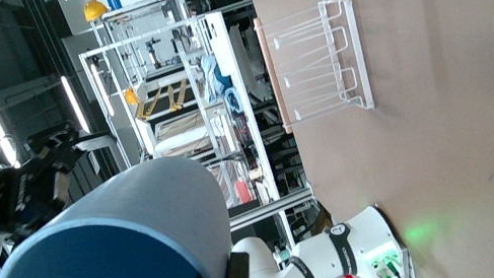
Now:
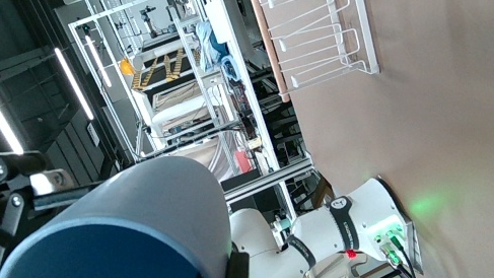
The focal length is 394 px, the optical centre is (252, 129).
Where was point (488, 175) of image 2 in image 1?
[472, 201]
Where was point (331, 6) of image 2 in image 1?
[331, 47]
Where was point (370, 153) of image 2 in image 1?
[368, 183]
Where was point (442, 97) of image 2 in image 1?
[431, 131]
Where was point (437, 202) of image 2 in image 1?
[429, 228]
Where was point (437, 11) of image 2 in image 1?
[424, 56]
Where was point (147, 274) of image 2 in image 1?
moved
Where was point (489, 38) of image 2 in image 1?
[467, 80]
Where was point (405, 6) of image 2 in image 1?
[396, 50]
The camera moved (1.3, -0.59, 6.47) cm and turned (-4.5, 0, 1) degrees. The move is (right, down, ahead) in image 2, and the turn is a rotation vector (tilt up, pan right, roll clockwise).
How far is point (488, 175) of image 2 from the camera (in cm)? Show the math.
Match in image 1: (472, 201)
Lens distortion: small
With the camera's turn undone = (472, 201) rotated by (4.5, 0, -1) degrees = (471, 166)
Shift in x = 471 - 488 = -17 px
Pixels from centre = 471 - 252 = 219 px
Depth = (focal length * move right - pixels from centre * move ahead) / shift = (394 * 1.3 - 219 * 6.47) / (-17) = (512.2 - 1416.93) / (-17) = -904.73 / (-17) = 53.2 cm
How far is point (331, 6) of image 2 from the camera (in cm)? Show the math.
Match in image 1: (331, 47)
Lens distortion: small
With the camera's turn undone = (331, 47) rotated by (4.5, 0, -1) degrees = (331, 13)
Shift in y = 13 - 6 = 7 px, too small to triangulate
Depth ≈ 82.7 cm
